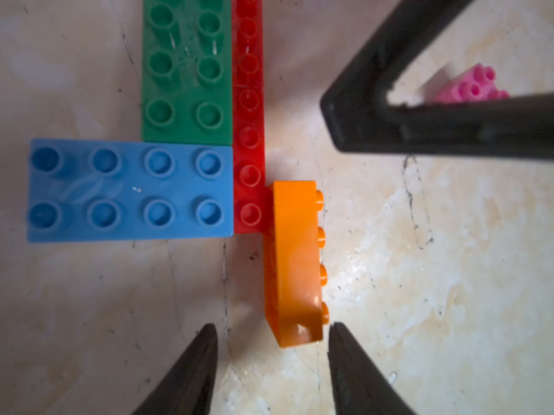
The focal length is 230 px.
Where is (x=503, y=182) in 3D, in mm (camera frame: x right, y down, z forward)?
(161, -17, 169)

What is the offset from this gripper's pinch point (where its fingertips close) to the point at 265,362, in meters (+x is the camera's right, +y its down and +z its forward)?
(-0.004, 0.026, 0.026)

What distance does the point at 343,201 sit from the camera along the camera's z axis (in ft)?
0.45

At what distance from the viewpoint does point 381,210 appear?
0.14 metres

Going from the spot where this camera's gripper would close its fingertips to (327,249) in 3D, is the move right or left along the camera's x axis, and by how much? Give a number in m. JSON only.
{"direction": "right", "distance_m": 0.031}

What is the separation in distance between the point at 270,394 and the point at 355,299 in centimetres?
6.5

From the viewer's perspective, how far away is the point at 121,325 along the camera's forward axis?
4.20 inches

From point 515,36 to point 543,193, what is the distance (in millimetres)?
114

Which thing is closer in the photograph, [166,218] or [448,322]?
[166,218]

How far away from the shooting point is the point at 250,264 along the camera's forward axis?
0.402 feet

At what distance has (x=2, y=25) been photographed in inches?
3.99

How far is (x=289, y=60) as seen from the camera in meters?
0.13

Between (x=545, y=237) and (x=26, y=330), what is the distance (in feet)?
1.04

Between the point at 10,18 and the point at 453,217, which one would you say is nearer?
the point at 10,18

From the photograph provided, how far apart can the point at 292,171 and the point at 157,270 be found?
8.4 centimetres

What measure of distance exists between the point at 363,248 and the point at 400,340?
2.24 inches

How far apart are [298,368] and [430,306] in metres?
0.09

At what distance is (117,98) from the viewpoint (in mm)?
111

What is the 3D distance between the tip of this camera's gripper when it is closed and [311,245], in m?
0.04

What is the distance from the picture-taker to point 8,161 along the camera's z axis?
0.10 metres

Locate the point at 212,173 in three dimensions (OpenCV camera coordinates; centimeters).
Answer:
(-2.3, -1.1, 8.1)

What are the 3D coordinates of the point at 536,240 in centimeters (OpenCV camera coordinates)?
(18.8, 2.3, 17.3)

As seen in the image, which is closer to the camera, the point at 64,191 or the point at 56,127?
the point at 64,191

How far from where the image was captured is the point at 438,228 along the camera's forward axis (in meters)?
0.15

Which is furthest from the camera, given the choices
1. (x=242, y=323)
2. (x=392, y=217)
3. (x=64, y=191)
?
(x=392, y=217)

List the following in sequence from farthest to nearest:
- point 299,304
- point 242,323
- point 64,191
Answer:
point 242,323, point 299,304, point 64,191

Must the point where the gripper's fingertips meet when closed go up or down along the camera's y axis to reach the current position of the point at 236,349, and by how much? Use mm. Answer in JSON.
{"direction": "down", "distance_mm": 18}
